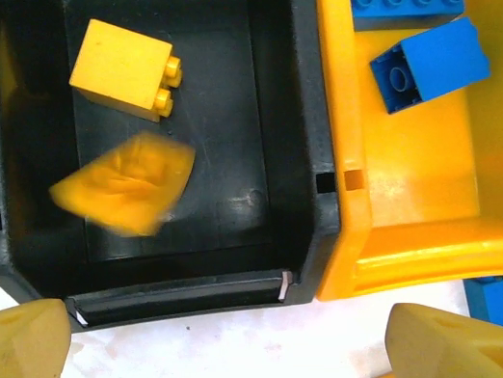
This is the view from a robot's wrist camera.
Operator: Moving sideways at a steady speed, the yellow block near (x=125, y=70) would exit the picture slowest by heading which way, left or right?
Robot: right
Operator: If the camera were level and pointing due north, would the blue brick near (x=439, y=61) be toward the east or west?
Robot: east
Operator: If the image's left-right axis were kept as is, which side of the blue brick near (x=439, y=61) would the yellow block near (x=125, y=70) be on: left or right?
Robot: left
